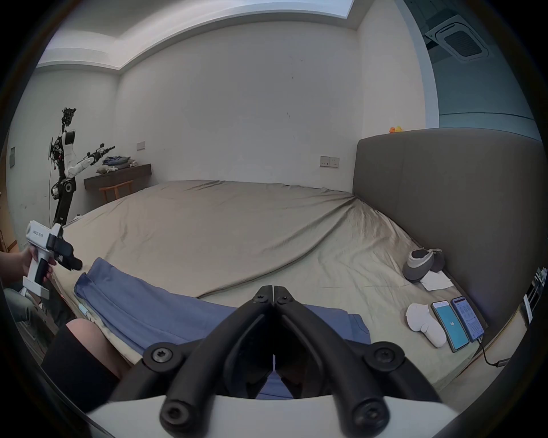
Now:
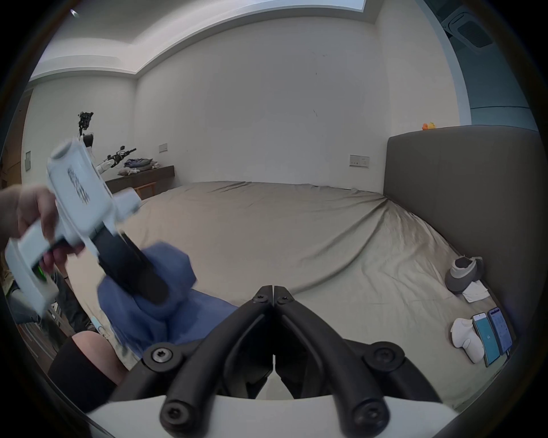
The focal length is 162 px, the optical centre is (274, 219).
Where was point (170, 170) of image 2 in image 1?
[147, 168]
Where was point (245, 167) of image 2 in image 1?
[220, 166]
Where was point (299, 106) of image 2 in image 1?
[274, 108]
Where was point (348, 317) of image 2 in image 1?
[301, 297]
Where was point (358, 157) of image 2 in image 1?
[328, 158]
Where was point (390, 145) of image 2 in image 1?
[360, 146]
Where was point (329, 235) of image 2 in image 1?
[292, 229]
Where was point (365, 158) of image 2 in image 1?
[335, 159]
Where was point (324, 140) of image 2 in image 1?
[296, 141]
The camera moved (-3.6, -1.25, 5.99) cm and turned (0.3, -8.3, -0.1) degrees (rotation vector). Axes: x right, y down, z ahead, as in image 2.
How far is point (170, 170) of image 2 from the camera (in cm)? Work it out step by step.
In image 1: (147, 168)
Lens distortion: too large to triangulate
Depth by eye ~ 162.4 cm
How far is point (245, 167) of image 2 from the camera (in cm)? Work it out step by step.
In image 1: (220, 166)
Lens distortion: small
With the camera's turn undone = (220, 166) rotated by (-0.3, 8.3, 0.1) degrees = (245, 169)
Parallax in y = 169 - 167 = 2 px, too small to triangulate
Depth by eye ~ 147.0 cm
